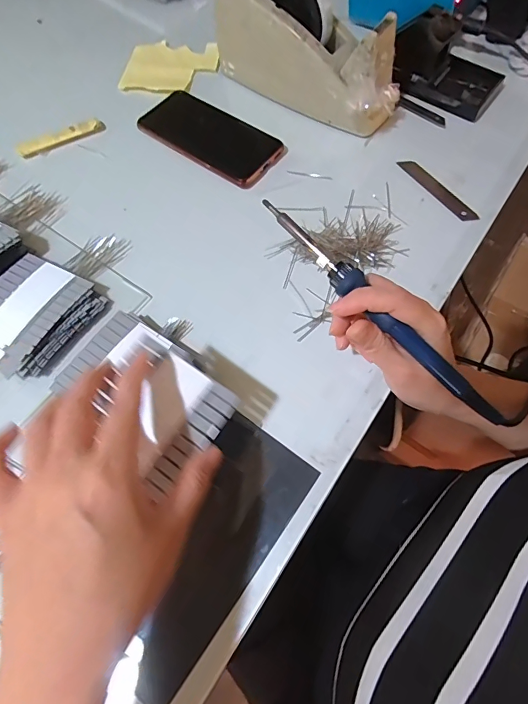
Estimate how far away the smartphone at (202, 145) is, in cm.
47.1
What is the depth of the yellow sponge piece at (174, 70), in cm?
53.5
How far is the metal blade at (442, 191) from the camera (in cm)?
44.3
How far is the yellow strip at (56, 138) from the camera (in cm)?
47.3
